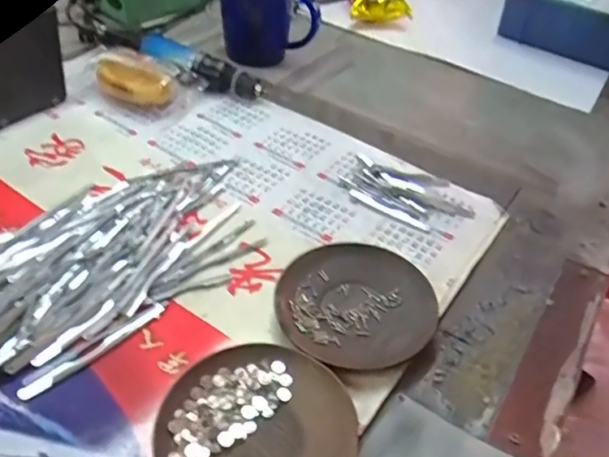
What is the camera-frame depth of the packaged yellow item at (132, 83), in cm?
58.4
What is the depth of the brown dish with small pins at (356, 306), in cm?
39.4
